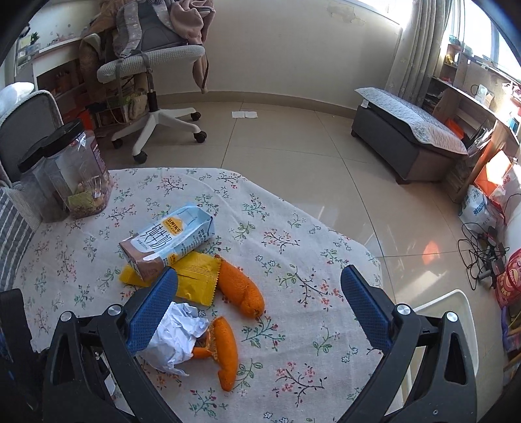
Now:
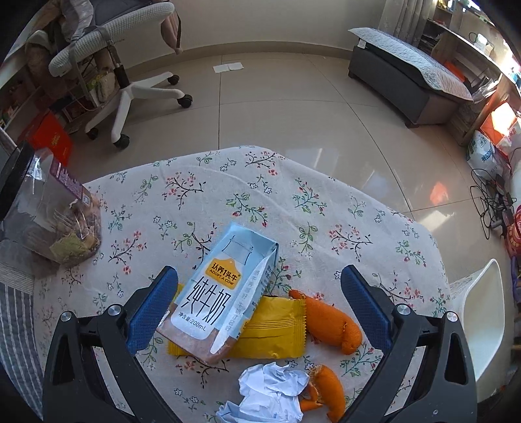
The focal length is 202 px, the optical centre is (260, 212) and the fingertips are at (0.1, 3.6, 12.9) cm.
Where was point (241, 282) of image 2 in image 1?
[181, 233]
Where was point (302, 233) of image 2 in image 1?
[241, 227]
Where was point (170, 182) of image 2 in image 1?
[164, 180]
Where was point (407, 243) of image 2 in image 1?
[335, 251]
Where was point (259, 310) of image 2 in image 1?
[188, 257]
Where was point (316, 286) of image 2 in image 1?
[239, 262]
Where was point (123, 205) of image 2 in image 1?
[129, 188]
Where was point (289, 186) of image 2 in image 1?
[243, 197]
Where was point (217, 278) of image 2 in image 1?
[168, 227]
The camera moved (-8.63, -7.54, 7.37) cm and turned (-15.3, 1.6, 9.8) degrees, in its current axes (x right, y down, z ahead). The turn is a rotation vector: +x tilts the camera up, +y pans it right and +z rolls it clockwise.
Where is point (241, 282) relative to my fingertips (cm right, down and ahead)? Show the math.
Same point in image 1: (181, 233)
Lens distortion: small
With the camera's turn undone = (181, 233) rotated by (15.3, -1.6, -9.8) degrees = (175, 193)
Disparity in y = 193 - 282 = -89 px
Pixels from centre = 193 - 212 = -19 px
Depth = (focal length · move down - pixels from centre · move ahead) / disparity = (202 · (-7.54) - (-19) · 7.37) / (-89) = (-1523.08 - (-140.03)) / (-89) = -1383.05 / (-89) = 15.5 cm
Right of the camera ≈ -1.5 cm
Down from the camera ≈ 5.6 cm
Offset = (right, down, depth) - fingertips = (-1.5, 5.6, 15.5) - (0.1, 3.6, 12.9) = (-1.6, 2.0, 2.6) cm
Between the fingers? no
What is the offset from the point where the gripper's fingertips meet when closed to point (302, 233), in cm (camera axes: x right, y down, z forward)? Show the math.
Same point in image 1: (241, 227)
Lens distortion: small
With the camera's turn undone = (241, 227) rotated by (15.3, -1.6, -9.8) degrees = (233, 176)
Disparity in x = 233 - 302 = -69 px
Pixels from centre = 233 - 260 = -27 px
Depth = (focal length · move right - pixels from centre · move ahead) / disparity = (202 · (-8.63) - (-27) · 7.37) / (-69) = (-1743.26 - (-198.99)) / (-69) = -1544.27 / (-69) = 22.4 cm
Right of the camera ≈ 4.8 cm
Down from the camera ≈ 2.3 cm
Offset = (right, down, depth) - fingertips = (4.8, 2.3, 22.4) - (0.1, 3.6, 12.9) = (4.7, -1.3, 9.5) cm
Between the fingers? no
